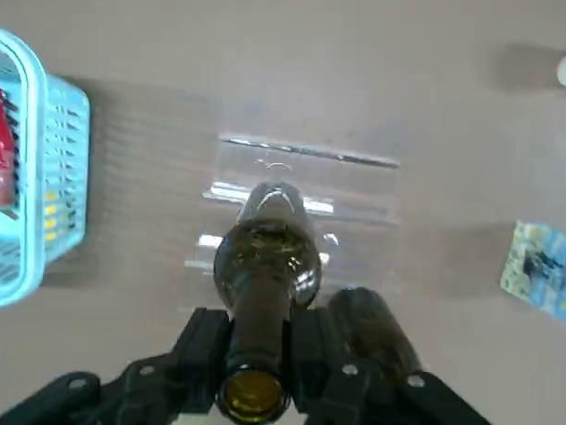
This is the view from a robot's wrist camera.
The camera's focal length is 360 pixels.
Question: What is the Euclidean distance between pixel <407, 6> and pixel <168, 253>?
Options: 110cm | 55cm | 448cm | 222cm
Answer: 55cm

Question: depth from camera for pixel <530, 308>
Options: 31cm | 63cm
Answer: 63cm

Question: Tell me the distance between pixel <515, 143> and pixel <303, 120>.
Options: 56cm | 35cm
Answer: 35cm

